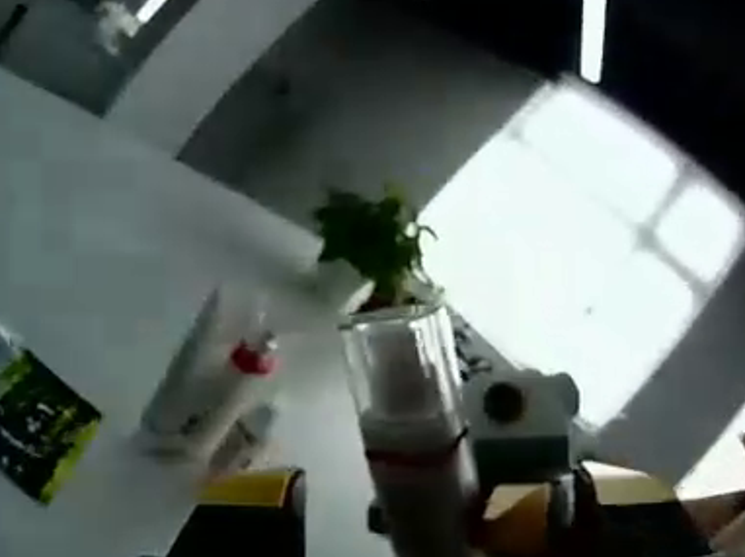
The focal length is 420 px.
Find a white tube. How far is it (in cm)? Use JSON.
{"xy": [188, 372], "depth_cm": 26.9}
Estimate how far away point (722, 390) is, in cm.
192.4
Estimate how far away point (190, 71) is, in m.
2.108
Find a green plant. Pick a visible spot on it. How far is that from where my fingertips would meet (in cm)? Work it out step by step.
Where the fingertips would meet: at (416, 455), depth ~ 12.4 cm
Green plant: at (375, 236), depth ~ 107.3 cm
Forward = object depth - fingertip depth = 107.3 - 12.4 = 94.9 cm
Right of the fingertips ~ -12.7 cm
Down from the fingertips ~ -20.7 cm
Distance = sqrt(forward**2 + right**2 + down**2) = sqrt(94.9**2 + (-12.7)**2 + (-20.7)**2) = 98.0 cm
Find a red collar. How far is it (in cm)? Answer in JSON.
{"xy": [250, 355], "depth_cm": 31.9}
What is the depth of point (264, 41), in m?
2.366
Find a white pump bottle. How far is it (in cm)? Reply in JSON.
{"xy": [408, 441], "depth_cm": 11.2}
